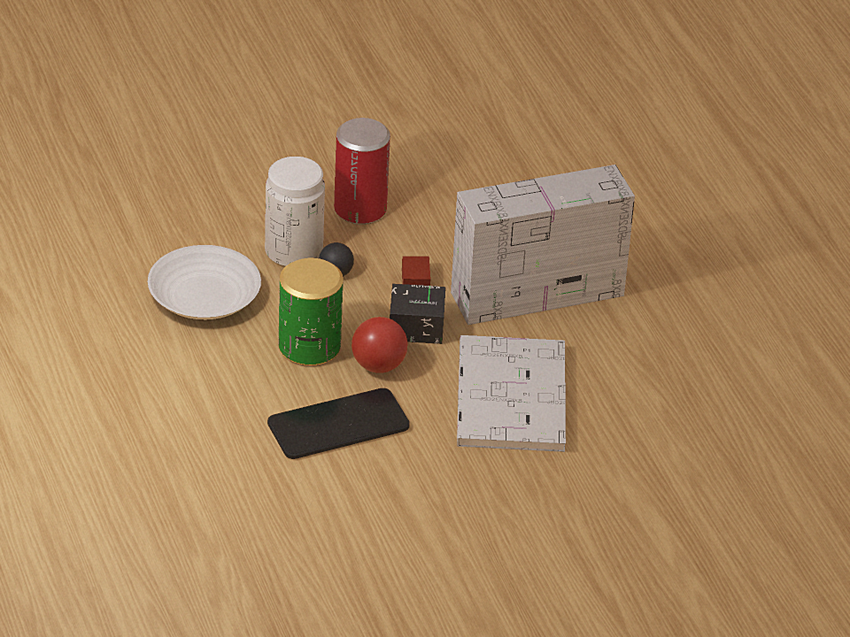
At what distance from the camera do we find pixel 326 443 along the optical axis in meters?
3.73

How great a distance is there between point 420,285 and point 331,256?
0.12 metres

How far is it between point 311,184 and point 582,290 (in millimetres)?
351

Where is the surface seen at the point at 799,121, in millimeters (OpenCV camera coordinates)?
(488, -257, 4257)

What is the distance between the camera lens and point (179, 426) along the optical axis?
3756mm

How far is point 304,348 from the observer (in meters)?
3.83

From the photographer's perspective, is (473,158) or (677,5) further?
(677,5)

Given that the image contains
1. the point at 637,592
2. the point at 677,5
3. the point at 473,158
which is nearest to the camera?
the point at 637,592

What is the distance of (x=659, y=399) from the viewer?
382.8cm

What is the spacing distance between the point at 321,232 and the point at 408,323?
0.607 ft

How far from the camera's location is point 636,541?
3.65 meters

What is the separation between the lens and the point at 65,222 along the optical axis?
13.226 ft

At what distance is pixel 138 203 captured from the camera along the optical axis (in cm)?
406.6

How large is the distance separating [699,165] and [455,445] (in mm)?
630

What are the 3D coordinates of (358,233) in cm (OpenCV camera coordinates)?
(-8.3, -10.6, 404.0)

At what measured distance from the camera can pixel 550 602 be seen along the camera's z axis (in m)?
3.57

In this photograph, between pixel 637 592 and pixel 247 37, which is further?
pixel 247 37
